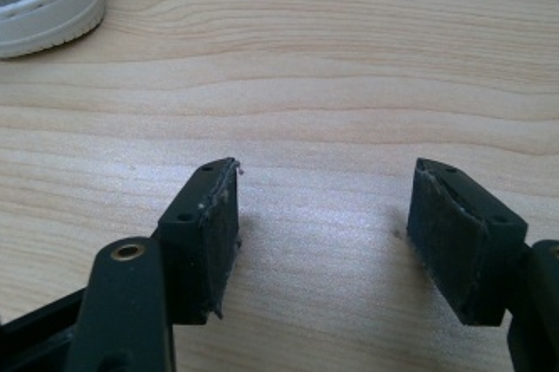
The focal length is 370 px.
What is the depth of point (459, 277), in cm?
7.2
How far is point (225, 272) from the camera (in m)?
0.081
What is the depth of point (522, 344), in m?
0.064
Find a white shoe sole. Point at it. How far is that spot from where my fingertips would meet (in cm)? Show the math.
Where the fingertips would meet: at (323, 195), depth ≈ 11.2 cm
White shoe sole: at (14, 29), depth ≈ 13.0 cm
Forward = object depth - fingertip depth = 13.0 - 11.2 = 1.8 cm
Right of the fingertips ≈ -11.0 cm
Down from the fingertips ≈ -5.9 cm
Distance = sqrt(forward^2 + right^2 + down^2) = sqrt(1.8^2 + (-11.0)^2 + (-5.9)^2) = 12.6 cm
